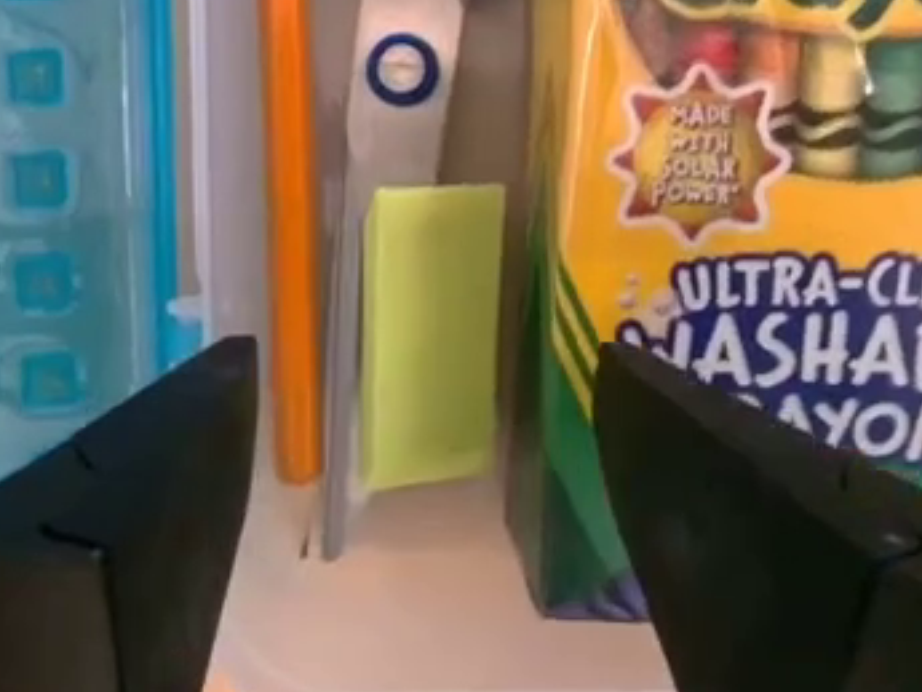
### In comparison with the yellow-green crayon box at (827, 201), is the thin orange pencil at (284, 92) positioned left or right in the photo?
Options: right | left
left

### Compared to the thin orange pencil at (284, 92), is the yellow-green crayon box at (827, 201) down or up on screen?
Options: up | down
down

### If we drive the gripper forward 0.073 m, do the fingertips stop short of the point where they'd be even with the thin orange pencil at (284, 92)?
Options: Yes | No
No

